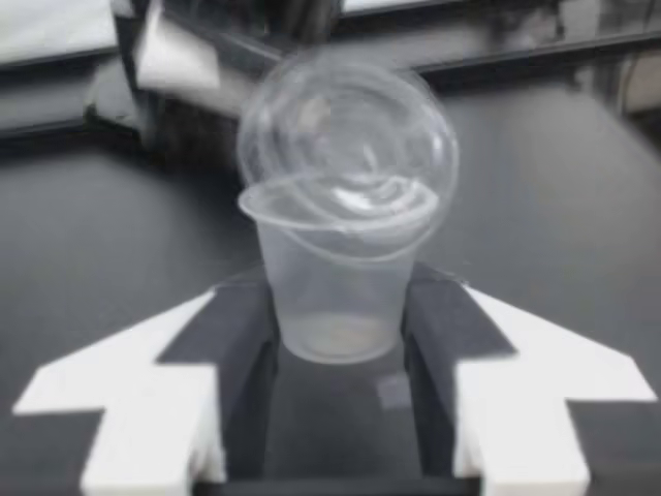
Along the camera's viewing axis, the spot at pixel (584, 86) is 20.9 inches out.
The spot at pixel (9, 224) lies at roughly 18.2 inches from the camera.
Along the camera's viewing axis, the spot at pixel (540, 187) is 16.8 inches out.
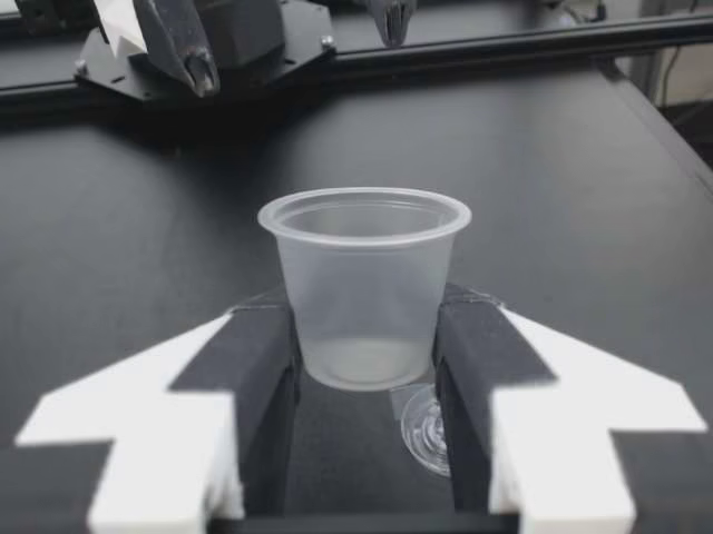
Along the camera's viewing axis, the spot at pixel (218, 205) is 16.9 inches out.
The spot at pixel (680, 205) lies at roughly 15.8 inches from the camera.
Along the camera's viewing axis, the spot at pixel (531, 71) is 21.2 inches out.
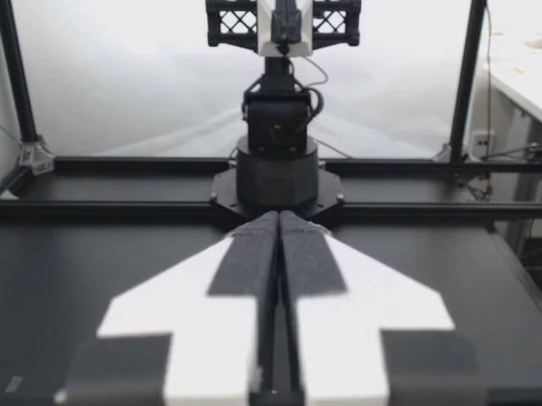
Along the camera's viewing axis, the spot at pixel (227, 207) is 30.2 inches out.
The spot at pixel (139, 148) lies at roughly 40.4 inches from the camera.
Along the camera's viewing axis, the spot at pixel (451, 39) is 37.1 inches out.
